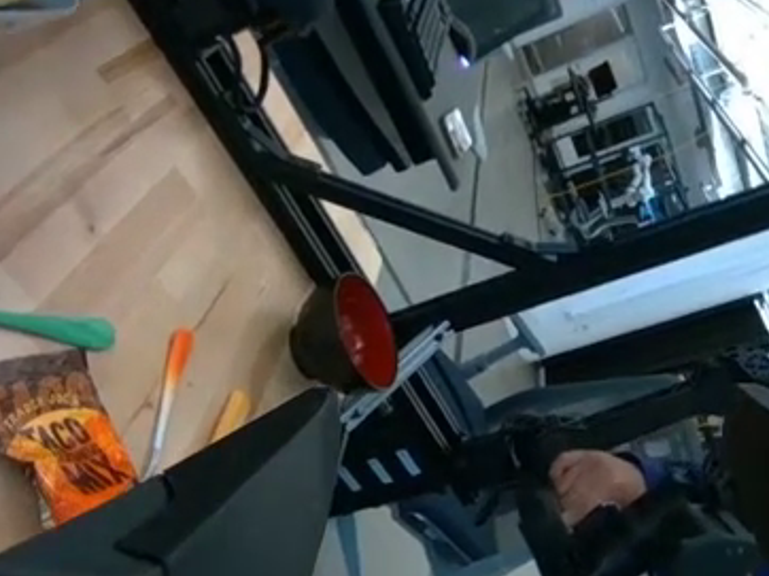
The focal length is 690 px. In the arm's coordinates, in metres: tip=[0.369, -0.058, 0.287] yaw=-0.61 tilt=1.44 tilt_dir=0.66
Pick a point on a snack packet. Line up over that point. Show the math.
Snack packet: pixel (35, 413)
Going straight down, the gripper lands: left of the image
Error right in the image ≈ 0.077 m
Error up in the image ≈ 0.170 m
Image right, in the arm's axes = (cos(yaw), sin(yaw)) = (cos(-0.61), sin(-0.61)) = (0.820, -0.573)
Image up, in the arm's axes = (-sin(yaw), cos(yaw)) = (0.573, 0.820)
Move = error right · image right + error up · image up = 0.077 · (0.820, -0.573) + 0.170 · (0.573, 0.820) = (0.161, 0.095) m
Target = tip + move = (0.369, -0.058) + (0.161, 0.095) = (0.530, 0.037) m
Length of the move = √(0.161² + 0.095²) = 0.187 m
Lined up to begin with (within 0.02 m)? 0.187 ≥ 0.02, so no
